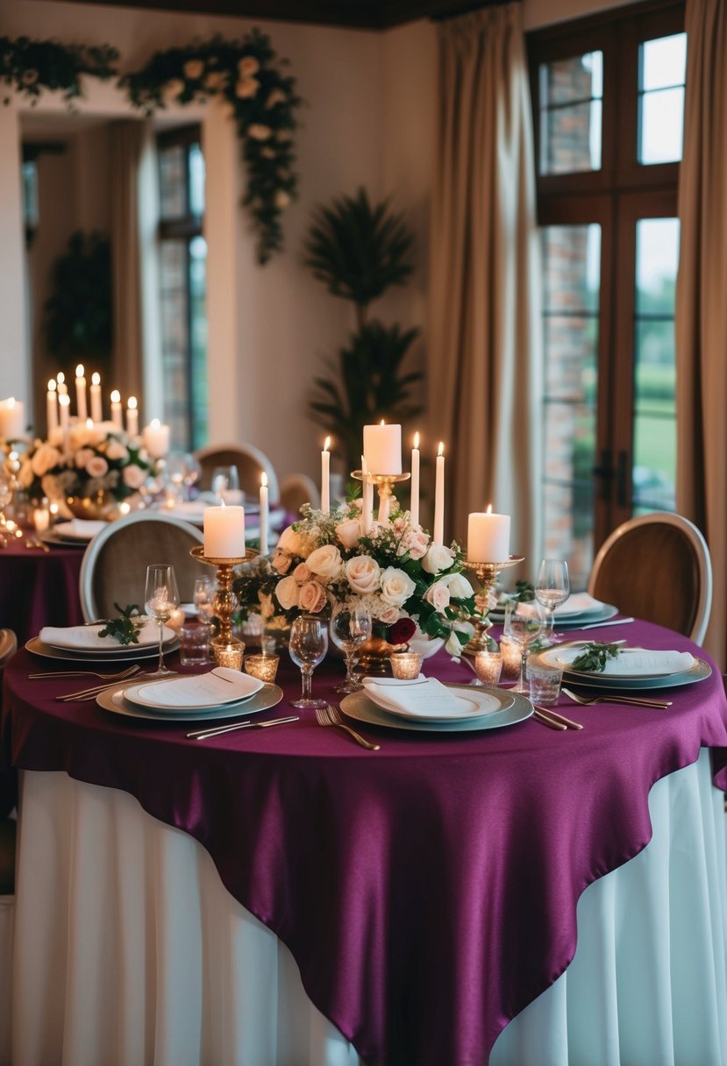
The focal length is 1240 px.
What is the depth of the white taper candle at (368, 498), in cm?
267.0
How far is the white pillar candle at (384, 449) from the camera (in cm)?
270.1
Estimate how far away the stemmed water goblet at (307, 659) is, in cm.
248.6
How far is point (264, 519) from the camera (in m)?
2.834
